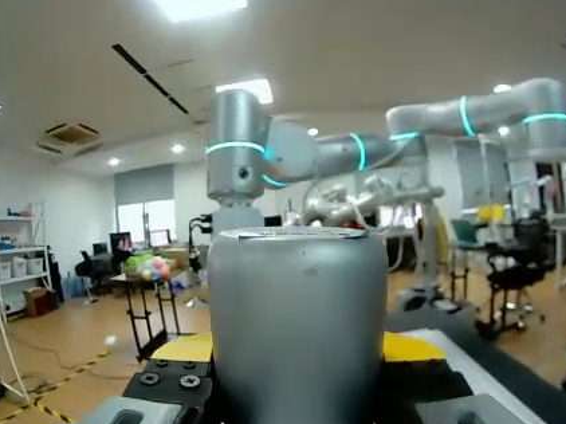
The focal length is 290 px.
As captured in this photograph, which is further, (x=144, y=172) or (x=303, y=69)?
(x=144, y=172)

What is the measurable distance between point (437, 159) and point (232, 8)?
4.244 m

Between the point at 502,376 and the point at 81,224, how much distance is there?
590.9cm

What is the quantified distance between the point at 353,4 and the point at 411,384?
238.4 centimetres

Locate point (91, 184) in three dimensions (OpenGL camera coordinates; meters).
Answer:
(-3.844, 0.544, -4.752)

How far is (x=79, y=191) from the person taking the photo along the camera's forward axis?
4452 mm

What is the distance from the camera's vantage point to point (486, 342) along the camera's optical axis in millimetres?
434

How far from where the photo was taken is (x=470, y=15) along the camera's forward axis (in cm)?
158.6

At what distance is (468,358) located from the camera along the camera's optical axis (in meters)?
0.400

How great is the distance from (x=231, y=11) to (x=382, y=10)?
1192 mm

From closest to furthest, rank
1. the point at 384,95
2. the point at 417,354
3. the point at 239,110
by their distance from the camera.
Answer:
the point at 417,354 < the point at 239,110 < the point at 384,95

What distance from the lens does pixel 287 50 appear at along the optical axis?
2.374 meters

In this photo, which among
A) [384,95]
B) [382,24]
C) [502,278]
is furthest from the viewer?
[384,95]

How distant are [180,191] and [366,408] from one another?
17.342 feet

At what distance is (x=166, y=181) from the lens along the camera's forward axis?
4.997 metres

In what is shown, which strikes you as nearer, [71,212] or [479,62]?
[479,62]

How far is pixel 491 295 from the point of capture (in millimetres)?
1637

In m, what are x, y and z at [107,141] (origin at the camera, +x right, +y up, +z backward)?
(-2.856, 1.129, -3.886)

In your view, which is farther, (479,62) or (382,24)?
(479,62)

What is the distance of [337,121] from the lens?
4179 millimetres

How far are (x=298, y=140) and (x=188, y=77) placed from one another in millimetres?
2679

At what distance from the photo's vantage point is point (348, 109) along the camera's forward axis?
154.43 inches

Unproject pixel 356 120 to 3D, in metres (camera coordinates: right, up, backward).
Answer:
(1.121, 1.433, -4.156)
